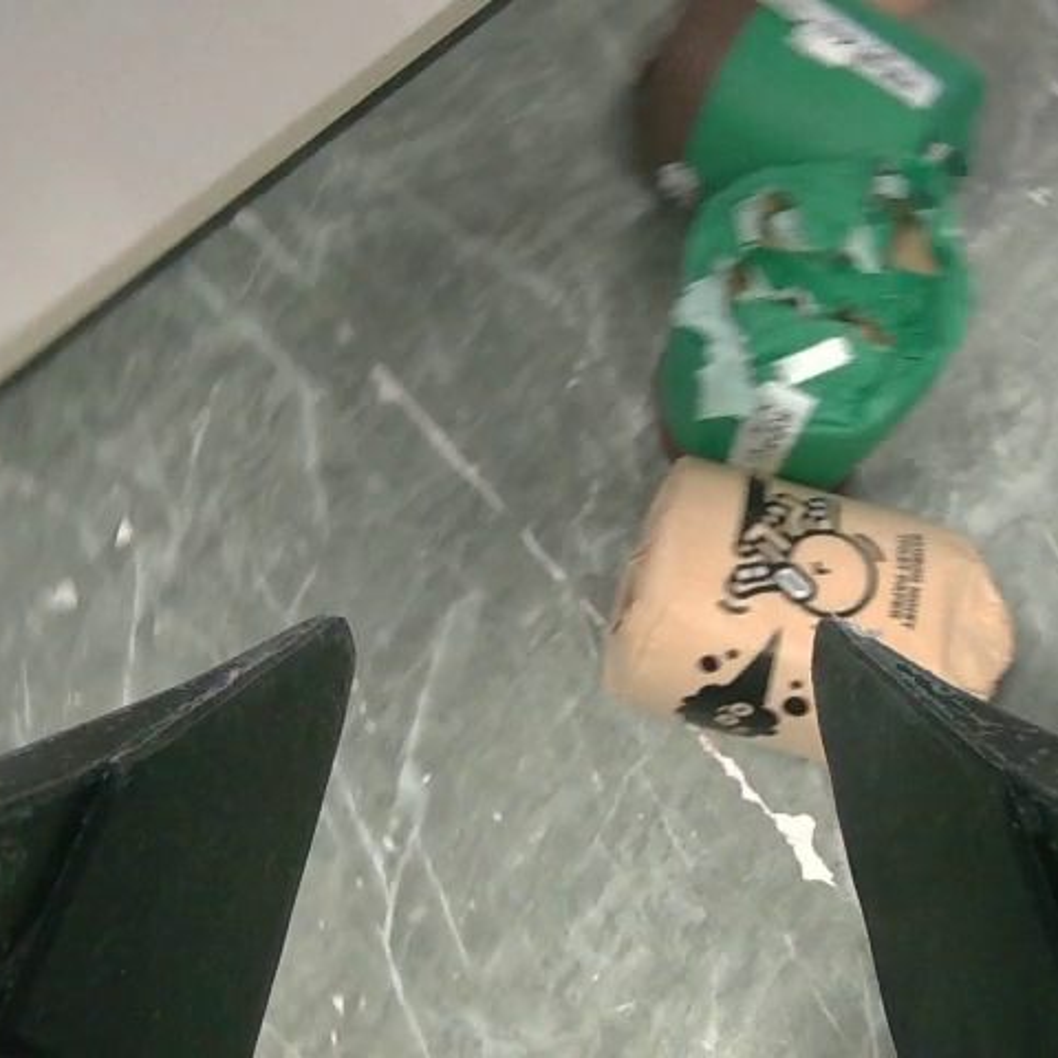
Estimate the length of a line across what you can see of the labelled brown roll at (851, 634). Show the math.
True size ≈ 14.7 cm
Endpoints: (626, 568), (1000, 678)
Size in the image = √((1000 - 626)² + (678 - 568)²) = 390 px
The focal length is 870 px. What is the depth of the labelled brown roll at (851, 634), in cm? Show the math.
Distance = focal length × true size / size in the image = 870 × 14.7 / 390 = 32.8 cm
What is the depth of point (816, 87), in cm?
35.7
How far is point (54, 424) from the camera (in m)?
0.414
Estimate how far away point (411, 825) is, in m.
0.381
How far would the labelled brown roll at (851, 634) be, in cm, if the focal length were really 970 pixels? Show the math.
Distance = focal length × true size / size in the image = 970 × 14.7 / 390 = 36.6 cm
